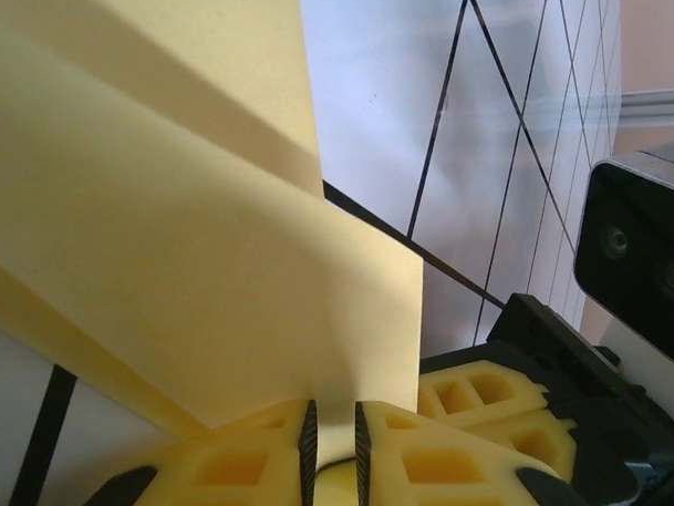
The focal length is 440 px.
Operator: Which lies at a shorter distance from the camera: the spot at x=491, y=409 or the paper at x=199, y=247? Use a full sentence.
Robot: When the spot at x=491, y=409 and the paper at x=199, y=247 are compared by distance to the camera, the closer is the paper at x=199, y=247.
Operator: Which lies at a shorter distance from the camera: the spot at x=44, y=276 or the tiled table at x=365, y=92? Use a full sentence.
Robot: When the spot at x=44, y=276 and the tiled table at x=365, y=92 are compared by distance to the camera, the closer is the spot at x=44, y=276.
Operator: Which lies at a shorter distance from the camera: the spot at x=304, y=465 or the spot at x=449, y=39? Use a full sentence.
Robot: When the spot at x=304, y=465 and the spot at x=449, y=39 are compared by distance to the camera, the closer is the spot at x=304, y=465.
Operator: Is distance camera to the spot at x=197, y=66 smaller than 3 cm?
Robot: Nope.
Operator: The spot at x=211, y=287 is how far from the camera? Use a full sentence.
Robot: Along the camera's viewing axis, the spot at x=211, y=287 is 8.0 cm out.
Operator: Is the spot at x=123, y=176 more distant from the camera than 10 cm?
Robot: Nope.
